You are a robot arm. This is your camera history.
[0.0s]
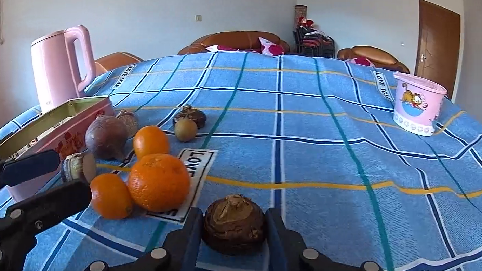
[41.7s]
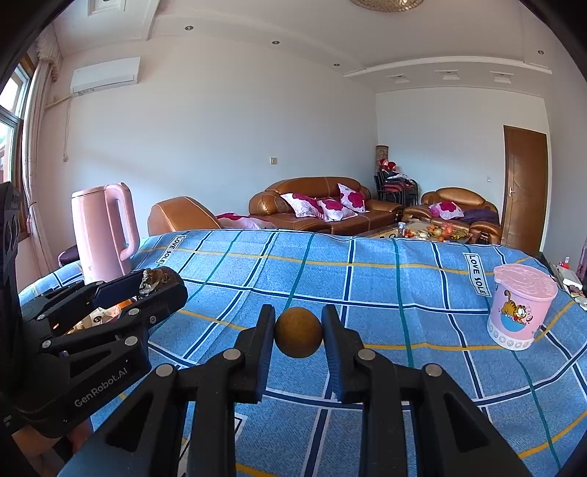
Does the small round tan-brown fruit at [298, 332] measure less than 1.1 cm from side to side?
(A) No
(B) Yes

A

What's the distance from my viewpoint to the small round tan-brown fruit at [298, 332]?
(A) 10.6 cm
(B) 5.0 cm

A

